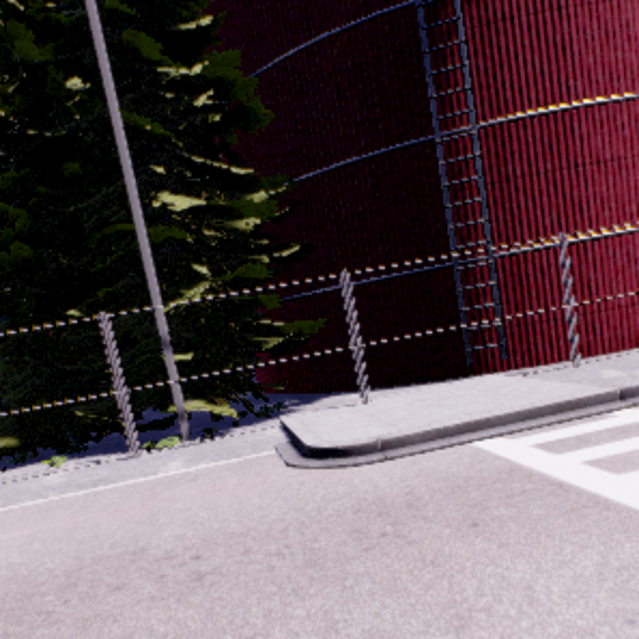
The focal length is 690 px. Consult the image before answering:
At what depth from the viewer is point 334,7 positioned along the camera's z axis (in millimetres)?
19077

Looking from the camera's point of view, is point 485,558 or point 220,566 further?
point 220,566

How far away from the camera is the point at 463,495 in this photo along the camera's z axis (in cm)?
791

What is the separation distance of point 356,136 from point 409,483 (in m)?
12.2

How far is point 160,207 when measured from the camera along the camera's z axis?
1713 cm

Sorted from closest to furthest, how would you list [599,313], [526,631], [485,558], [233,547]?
[526,631], [485,558], [233,547], [599,313]

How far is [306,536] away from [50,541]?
13.5 ft

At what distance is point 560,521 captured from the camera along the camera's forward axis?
21.2ft

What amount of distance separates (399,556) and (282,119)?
1617 cm

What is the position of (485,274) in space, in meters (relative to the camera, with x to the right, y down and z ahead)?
(4.23, -1.01, 17.96)

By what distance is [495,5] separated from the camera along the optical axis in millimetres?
17794

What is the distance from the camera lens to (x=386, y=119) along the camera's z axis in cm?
1863

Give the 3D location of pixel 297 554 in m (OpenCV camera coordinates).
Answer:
(-0.22, 2.47, 6.88)

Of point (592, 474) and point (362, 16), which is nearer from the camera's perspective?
point (592, 474)

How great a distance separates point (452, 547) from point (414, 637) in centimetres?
177

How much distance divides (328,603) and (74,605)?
277 cm

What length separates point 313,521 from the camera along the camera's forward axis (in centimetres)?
794

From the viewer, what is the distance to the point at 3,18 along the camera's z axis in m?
21.7

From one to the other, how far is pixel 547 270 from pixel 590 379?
4036 millimetres

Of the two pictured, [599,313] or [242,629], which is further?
[599,313]

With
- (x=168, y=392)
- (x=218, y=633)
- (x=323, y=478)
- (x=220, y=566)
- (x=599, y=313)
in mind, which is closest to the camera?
(x=218, y=633)

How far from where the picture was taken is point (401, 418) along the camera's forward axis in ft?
41.5

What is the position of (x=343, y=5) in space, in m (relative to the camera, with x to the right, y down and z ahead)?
(0.61, -7.60, 18.96)
